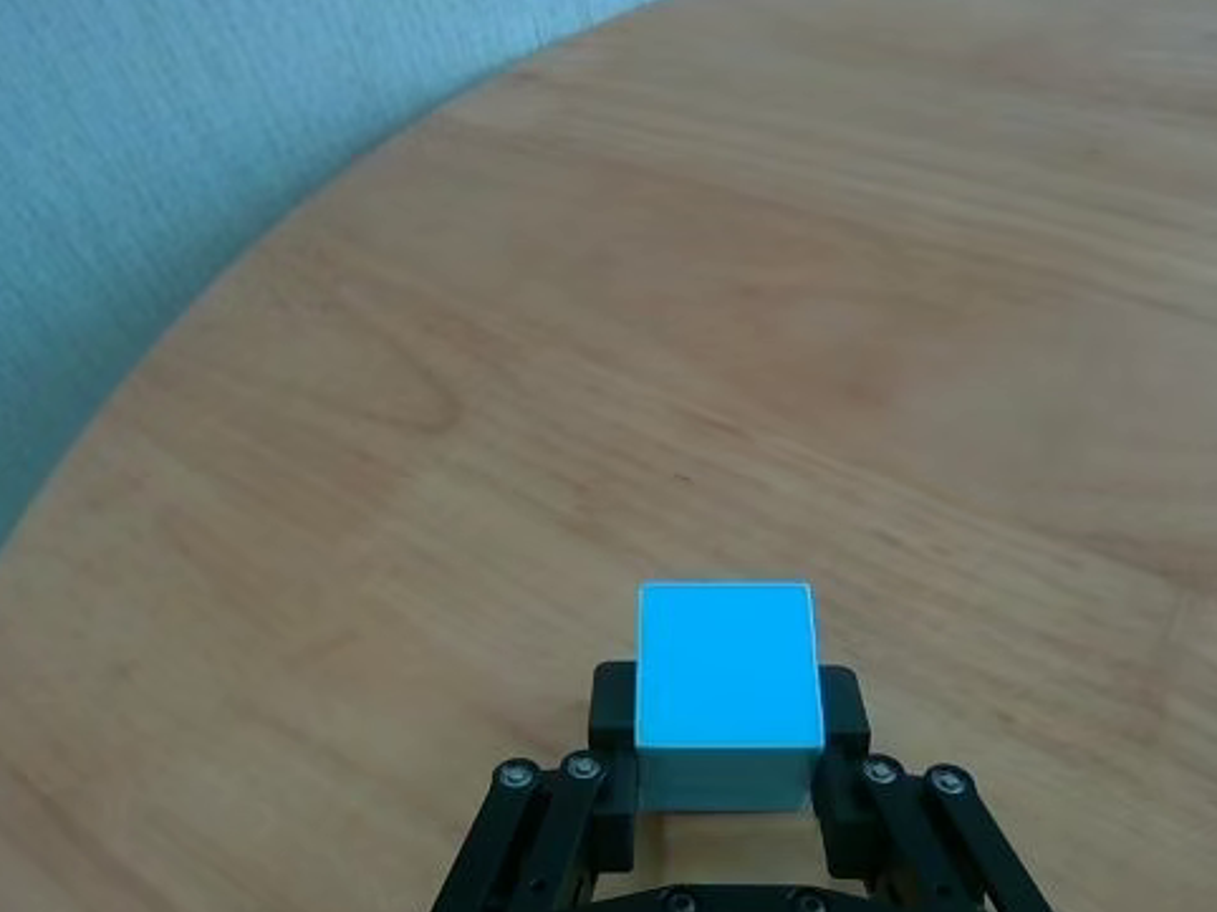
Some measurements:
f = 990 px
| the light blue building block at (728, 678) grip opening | 3 cm |
